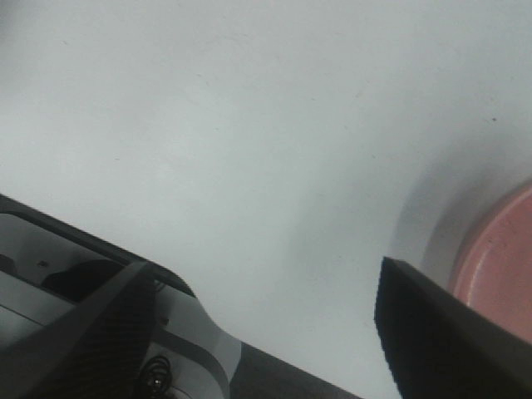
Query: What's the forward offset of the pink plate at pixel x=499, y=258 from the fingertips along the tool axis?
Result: approx. 13.2 centimetres
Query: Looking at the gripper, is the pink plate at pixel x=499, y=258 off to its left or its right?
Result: right
